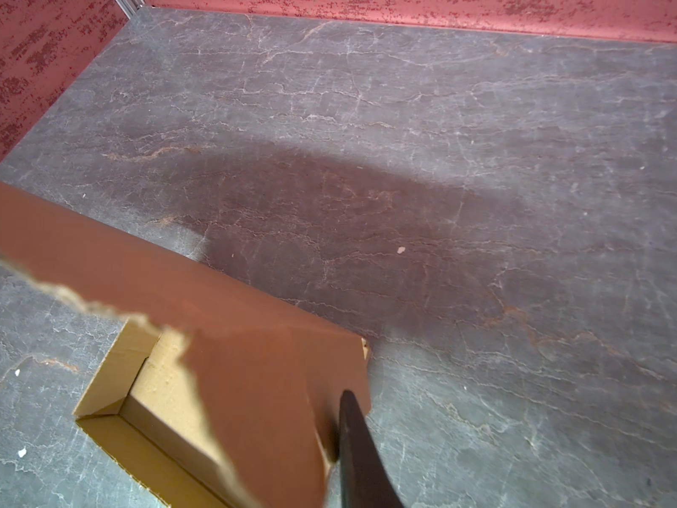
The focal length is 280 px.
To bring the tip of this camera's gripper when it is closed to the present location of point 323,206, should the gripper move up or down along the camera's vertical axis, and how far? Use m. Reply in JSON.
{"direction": "up", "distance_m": 0.095}

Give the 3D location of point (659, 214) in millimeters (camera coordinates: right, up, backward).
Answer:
(250, 29, -238)

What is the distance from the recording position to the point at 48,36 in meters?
0.48

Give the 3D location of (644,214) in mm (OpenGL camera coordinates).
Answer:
(241, 30, -240)

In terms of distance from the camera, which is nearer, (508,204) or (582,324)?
(582,324)

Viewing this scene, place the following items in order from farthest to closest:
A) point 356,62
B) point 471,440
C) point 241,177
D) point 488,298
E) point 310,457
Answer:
point 356,62
point 241,177
point 488,298
point 471,440
point 310,457

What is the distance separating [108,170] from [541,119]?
0.53 metres

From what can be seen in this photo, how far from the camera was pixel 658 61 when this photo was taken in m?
0.29

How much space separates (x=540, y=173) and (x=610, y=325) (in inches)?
5.01

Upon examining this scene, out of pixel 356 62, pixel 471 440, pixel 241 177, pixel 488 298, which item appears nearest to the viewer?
pixel 471 440

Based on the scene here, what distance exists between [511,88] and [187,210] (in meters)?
0.38

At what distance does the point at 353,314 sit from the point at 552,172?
214 mm

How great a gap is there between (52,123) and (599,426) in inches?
30.41

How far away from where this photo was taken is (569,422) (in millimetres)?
202

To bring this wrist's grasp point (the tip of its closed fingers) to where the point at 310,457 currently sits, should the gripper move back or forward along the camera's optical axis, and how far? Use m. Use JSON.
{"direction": "back", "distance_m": 0.017}

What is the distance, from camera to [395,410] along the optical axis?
8.70 inches

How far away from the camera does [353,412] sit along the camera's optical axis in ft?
0.27

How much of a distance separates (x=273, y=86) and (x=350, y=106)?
0.12 meters

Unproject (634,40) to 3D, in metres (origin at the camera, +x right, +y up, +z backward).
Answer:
(0.303, 0.207, -0.307)

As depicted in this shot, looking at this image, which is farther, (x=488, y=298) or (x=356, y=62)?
(x=356, y=62)

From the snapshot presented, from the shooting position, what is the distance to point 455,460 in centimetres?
20.4

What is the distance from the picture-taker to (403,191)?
11.28 inches

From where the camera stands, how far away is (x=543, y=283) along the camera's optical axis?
235 mm

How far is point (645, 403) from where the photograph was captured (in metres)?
0.20

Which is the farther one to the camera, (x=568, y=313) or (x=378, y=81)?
(x=378, y=81)

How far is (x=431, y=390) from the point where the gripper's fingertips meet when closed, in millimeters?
155

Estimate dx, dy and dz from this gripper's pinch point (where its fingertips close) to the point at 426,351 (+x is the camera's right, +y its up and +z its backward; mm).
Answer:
(75, -23, -137)
